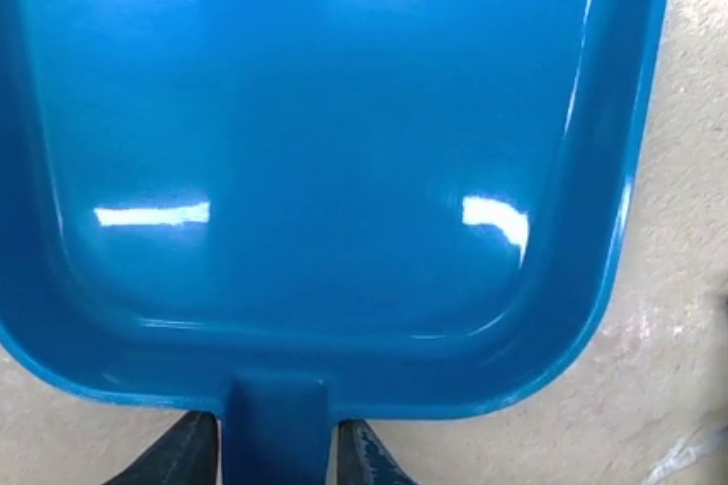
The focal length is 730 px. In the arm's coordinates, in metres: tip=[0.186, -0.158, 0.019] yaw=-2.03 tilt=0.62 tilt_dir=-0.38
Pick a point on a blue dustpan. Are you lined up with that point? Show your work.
Blue dustpan: at (300, 94)
Spot straight below the gripper: (274, 429)
Offset right in the image ≈ 0.004 m
Offset up in the image ≈ 0.066 m
Image right, in the arm's axes = (cos(yaw), sin(yaw)) = (cos(-2.03), sin(-2.03)) = (-0.443, -0.896)
Image up, in the arm's axes = (-sin(yaw), cos(yaw)) = (0.896, -0.443)
Move = offset right * image right + offset up * image up = 0.004 * (-0.443, -0.896) + 0.066 * (0.896, -0.443) = (0.057, -0.033) m
Target = tip + move = (0.186, -0.158) + (0.057, -0.033) = (0.243, -0.191) m
Length of the move = sqrt(0.057^2 + (-0.033)^2) = 0.066 m
Lined up (within 0.02 m)? 0.066 >= 0.02, so no
